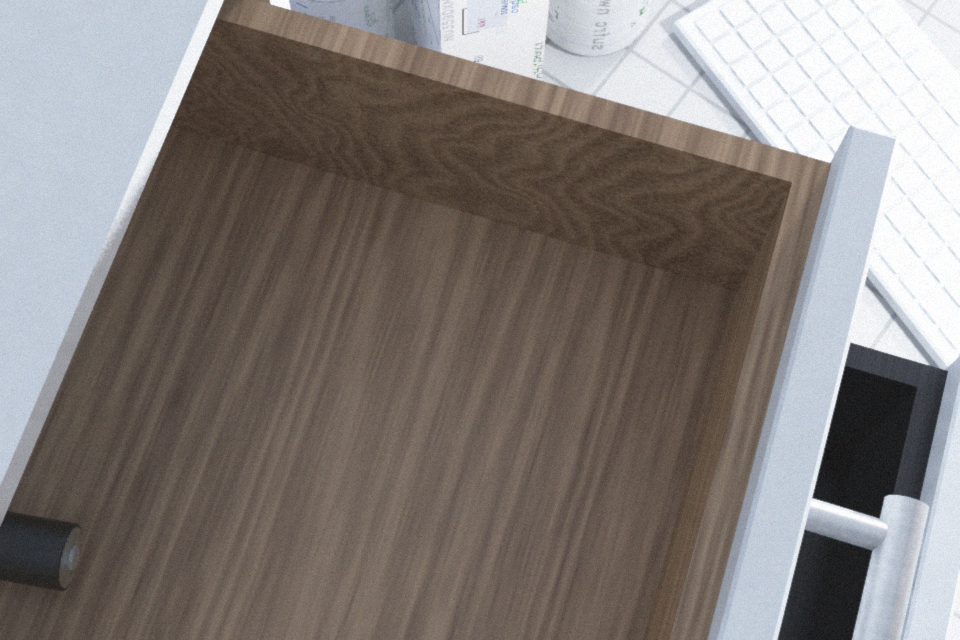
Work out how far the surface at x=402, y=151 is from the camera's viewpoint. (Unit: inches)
16.7
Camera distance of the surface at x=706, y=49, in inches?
38.0
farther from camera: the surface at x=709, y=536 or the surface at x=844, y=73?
surface at x=844, y=73
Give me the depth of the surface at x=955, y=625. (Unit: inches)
33.9
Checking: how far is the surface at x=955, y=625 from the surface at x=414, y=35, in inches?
19.3
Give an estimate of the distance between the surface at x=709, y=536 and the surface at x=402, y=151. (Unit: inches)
5.8
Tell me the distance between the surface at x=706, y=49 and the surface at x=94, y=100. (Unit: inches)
26.6
